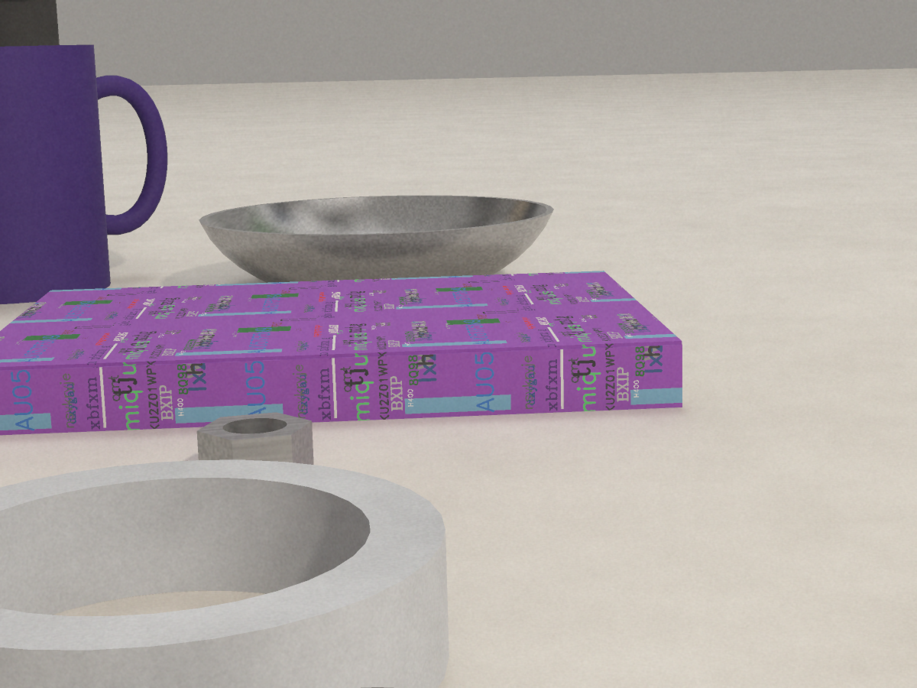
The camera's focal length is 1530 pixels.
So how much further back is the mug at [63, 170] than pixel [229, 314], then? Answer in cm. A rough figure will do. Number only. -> 16
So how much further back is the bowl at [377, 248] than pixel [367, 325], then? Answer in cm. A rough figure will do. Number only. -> 12
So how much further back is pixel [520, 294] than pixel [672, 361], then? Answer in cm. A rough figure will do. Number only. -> 9
